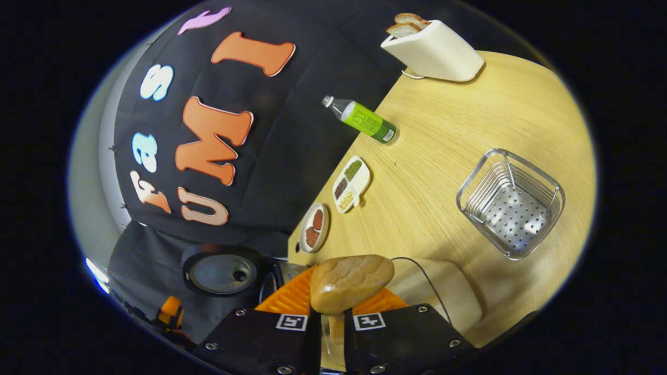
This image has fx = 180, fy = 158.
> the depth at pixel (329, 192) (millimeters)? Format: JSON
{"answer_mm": 713}
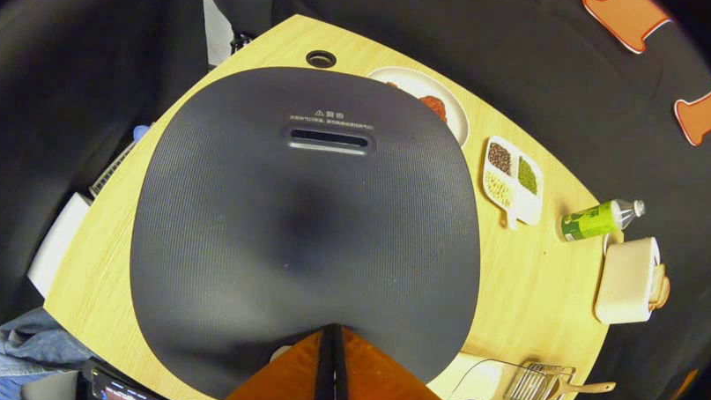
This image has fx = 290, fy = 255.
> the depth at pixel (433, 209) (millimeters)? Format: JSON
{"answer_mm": 167}
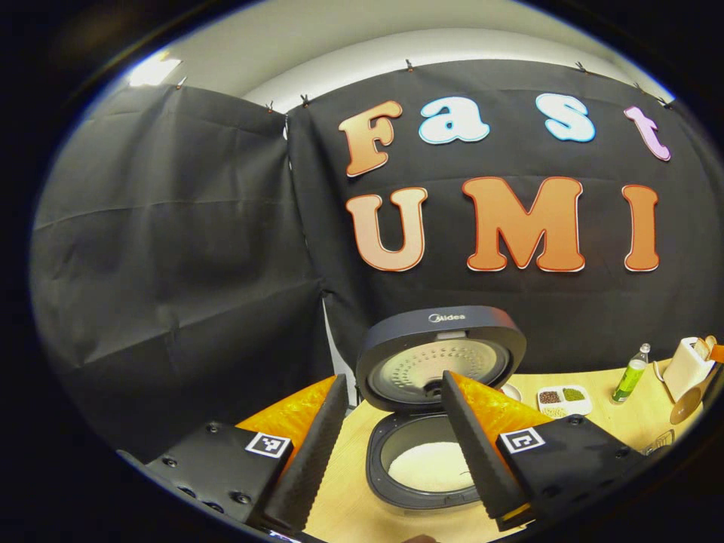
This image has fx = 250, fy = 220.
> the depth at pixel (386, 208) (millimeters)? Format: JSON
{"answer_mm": 864}
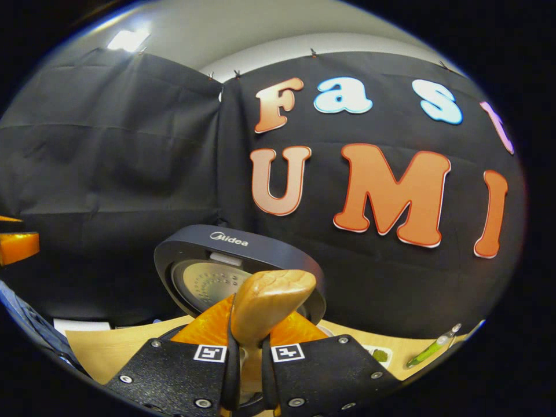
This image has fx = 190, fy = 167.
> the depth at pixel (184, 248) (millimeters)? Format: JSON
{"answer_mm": 148}
